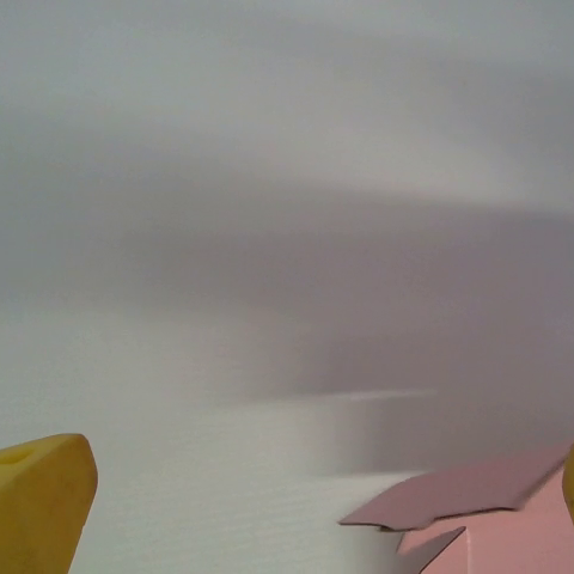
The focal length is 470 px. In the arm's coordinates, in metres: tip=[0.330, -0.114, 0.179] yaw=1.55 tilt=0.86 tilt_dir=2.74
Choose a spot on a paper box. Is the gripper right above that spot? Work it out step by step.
Paper box: at (513, 525)
Going straight down, the gripper lands at: (209, 449)
Offset right in the image ≈ 0.174 m
Offset up in the image ≈ -0.042 m
Image right, in the arm's axes = (cos(yaw), sin(yaw)) = (cos(1.55), sin(1.55)) = (0.021, 1.000)
Image up, in the arm's axes = (-sin(yaw), cos(yaw)) = (-1.000, 0.021)
Move = offset right × image right + offset up × image up = 0.174 × (0.021, 1.000) + (-0.042) × (-1.000, 0.021) = (0.046, 0.173) m
New position = tip + move = (0.330, -0.114) + (0.046, 0.173) = (0.376, 0.059) m
Length of the move = √(0.046² + 0.173²) = 0.179 m
Lined up (within 0.02 m)? 0.179 ≥ 0.02, so no
